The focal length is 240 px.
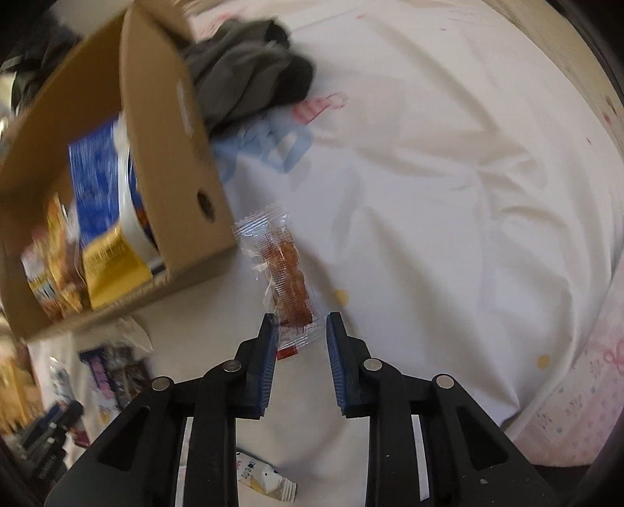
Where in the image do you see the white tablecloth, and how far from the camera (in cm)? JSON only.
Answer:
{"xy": [448, 194], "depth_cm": 14.6}

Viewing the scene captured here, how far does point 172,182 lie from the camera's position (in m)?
0.098

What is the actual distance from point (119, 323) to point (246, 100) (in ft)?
0.784

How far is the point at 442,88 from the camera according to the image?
152mm

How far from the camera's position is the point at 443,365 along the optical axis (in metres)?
0.119

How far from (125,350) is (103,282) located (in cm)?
10.5

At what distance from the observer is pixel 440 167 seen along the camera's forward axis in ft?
0.496

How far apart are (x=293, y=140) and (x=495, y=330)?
208 mm

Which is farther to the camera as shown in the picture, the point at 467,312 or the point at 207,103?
the point at 207,103

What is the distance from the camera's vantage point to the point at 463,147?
147 mm

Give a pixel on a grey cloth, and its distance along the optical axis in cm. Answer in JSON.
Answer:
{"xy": [249, 66], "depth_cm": 15.5}

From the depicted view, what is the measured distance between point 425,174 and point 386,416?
0.529 feet

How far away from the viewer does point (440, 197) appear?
147 millimetres

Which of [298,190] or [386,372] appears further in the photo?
[298,190]

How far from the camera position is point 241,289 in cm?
16.1

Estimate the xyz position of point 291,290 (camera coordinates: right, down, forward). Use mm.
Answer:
(-6, 16, 125)

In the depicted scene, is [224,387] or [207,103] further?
[207,103]

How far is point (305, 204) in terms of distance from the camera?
0.163 metres

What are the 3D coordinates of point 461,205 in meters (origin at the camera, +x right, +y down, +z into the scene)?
(0.114, -0.039, 0.142)
